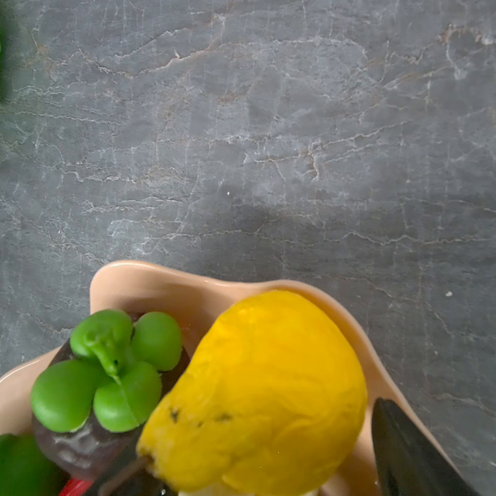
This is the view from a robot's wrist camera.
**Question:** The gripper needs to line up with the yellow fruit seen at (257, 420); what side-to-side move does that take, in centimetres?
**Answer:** The lateral shift required before the jaws line up with the yellow fruit seen at (257, 420) is 0.3 cm to the left.

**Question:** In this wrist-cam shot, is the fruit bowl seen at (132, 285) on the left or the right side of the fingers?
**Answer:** The side of the gripper that the fruit bowl is on is the left.

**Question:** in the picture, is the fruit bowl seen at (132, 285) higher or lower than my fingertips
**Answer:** In the picture, the fruit bowl seen at (132, 285) appears higher than the fingertips.

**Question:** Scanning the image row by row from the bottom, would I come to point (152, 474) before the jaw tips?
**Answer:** Yes.

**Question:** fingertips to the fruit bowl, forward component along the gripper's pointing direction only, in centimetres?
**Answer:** To be level with the fruit bowl, the gripper must still advance 5.4 cm.

